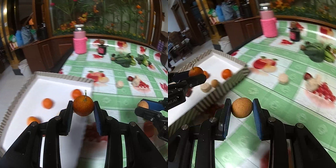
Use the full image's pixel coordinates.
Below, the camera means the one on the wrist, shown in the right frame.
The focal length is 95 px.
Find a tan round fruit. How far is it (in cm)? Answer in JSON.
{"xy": [242, 110], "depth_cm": 10.5}
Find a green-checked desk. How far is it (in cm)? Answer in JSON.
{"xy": [293, 106], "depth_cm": 17.5}
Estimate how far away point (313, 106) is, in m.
0.16
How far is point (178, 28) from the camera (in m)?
3.55
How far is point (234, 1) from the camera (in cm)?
130.2
